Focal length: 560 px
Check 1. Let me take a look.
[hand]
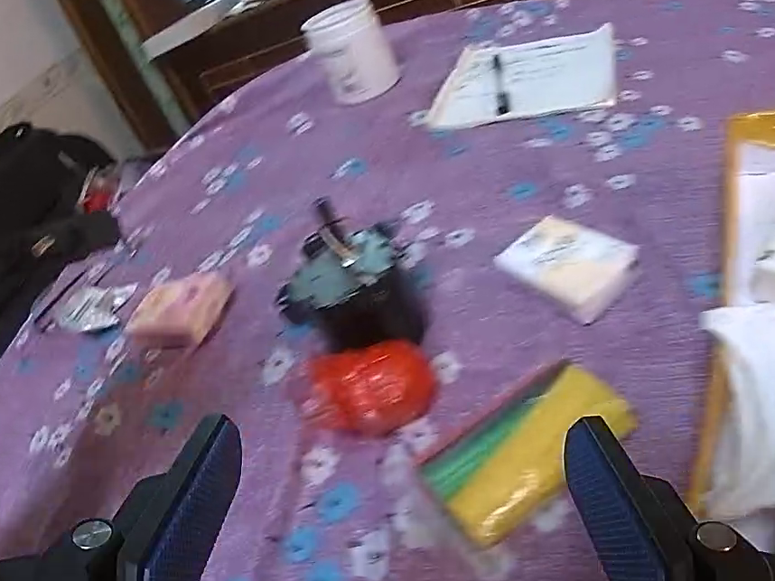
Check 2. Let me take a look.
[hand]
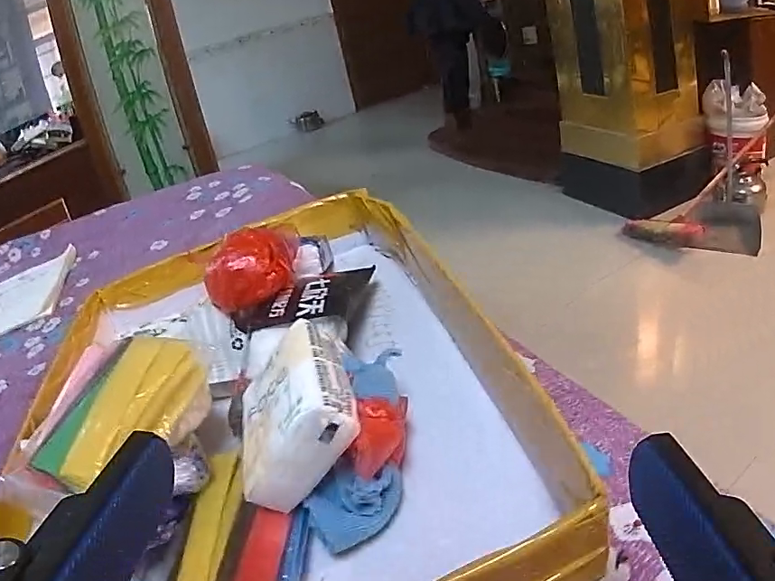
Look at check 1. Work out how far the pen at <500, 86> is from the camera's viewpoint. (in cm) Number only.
51
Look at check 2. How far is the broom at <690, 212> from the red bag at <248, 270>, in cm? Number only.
191
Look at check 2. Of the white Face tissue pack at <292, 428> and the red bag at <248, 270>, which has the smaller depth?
white Face tissue pack
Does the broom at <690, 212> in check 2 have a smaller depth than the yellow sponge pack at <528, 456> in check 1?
No
